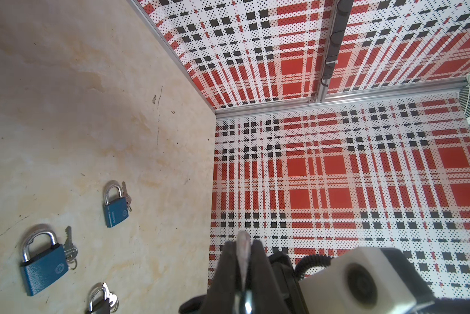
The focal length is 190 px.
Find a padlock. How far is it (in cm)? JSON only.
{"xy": [44, 267], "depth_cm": 22.1}
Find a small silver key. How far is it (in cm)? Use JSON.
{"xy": [124, 186], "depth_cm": 34.7}
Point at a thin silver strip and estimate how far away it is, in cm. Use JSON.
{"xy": [135, 2], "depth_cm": 42.0}
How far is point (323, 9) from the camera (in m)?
0.458
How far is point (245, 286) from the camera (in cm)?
7.1
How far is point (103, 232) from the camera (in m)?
0.305
